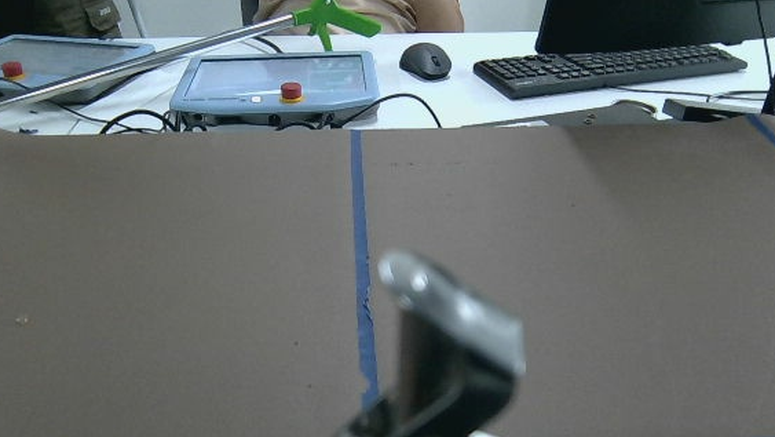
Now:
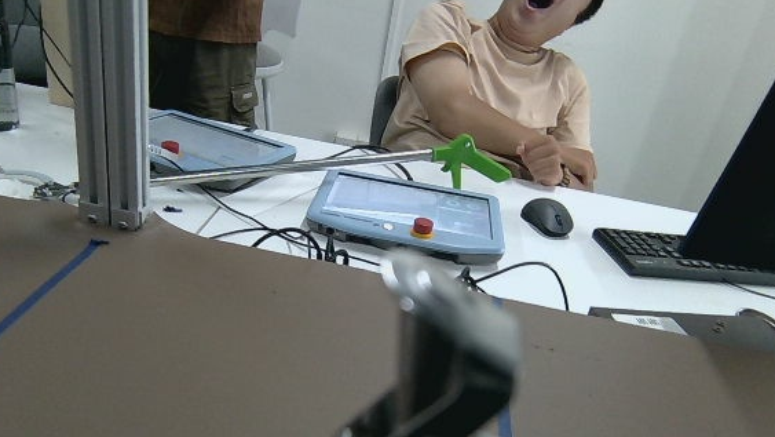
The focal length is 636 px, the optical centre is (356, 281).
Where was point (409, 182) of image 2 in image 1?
[276, 55]
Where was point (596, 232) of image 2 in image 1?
[476, 66]
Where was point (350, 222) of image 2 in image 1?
[216, 103]
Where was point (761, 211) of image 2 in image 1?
out of view
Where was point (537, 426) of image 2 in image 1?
[395, 231]
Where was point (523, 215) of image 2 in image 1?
[402, 66]
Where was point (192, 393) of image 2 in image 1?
[28, 274]
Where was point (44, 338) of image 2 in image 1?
out of view
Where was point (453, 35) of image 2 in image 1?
out of view
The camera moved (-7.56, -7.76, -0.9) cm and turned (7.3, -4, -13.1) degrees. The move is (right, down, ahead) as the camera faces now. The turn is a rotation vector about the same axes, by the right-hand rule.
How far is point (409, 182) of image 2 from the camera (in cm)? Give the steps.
In image 1: (276, 55)
Lens distortion: small
With the camera's turn undone = (276, 55) rotated by (-7.3, 4, 13.1) degrees = (365, 136)
Shift in y = 136 - 182 = -46 px
Pixels from centre = 136 - 281 = -145 px
Depth = (focal length * move down - pixels from centre * move ahead) / shift = (636 * (-7.76) - (-145) * (-0.9)) / (-46) = (-4935.36 - 130.5) / (-46) = -5065.86 / (-46) = 110.1 cm
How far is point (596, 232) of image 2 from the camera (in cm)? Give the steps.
In image 1: (476, 66)
Lens distortion: small
With the camera's turn undone = (476, 66) rotated by (-7.3, 4, 13.1) degrees = (554, 186)
Shift in y = 186 - 232 = -46 px
Pixels from centre = 186 - 281 = -95 px
Depth = (focal length * move down - pixels from centre * move ahead) / shift = (636 * (-7.76) - (-95) * (-0.9)) / (-46) = (-4935.36 - 85.5) / (-46) = -5020.86 / (-46) = 109.1 cm
